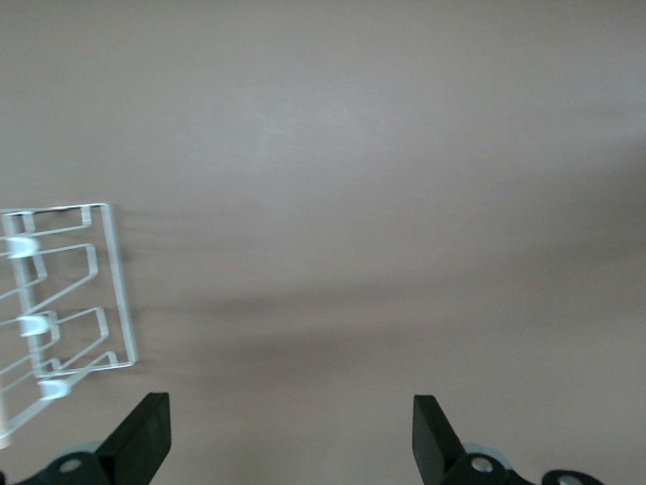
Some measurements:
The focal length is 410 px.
So how far away from us is the rack @ 68,303 in this picture, in millimetres?
=> 558 mm.
I'd like to know the distance between point 251,117 and the rack @ 68,303. (Unit: millimetres)
=> 356 mm.
What is the distance between point 503,66 and point 557,408, measured point to point, in millimetres?
=> 497 mm.
I'm checking: point 583,435 further than 300 mm from the camera?
=> Yes.
I need to know: is point 503,66 nearer the camera than point 165,406 is?
=> No.
